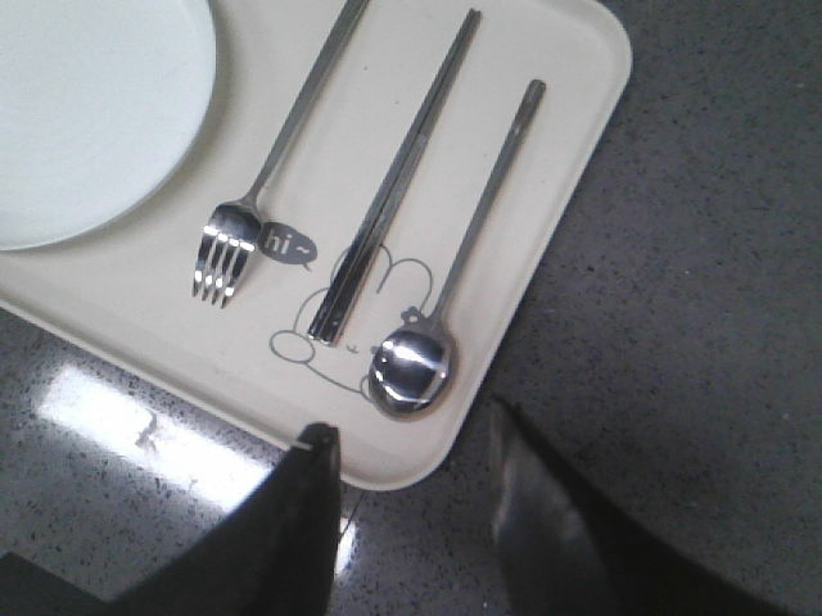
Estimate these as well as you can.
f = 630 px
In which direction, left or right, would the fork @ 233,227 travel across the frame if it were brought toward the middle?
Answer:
Right.
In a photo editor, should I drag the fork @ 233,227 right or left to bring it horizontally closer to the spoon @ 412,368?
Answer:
Right.
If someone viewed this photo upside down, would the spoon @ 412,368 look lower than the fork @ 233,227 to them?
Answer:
No.
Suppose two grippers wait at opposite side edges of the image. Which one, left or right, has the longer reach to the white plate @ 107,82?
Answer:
Right.
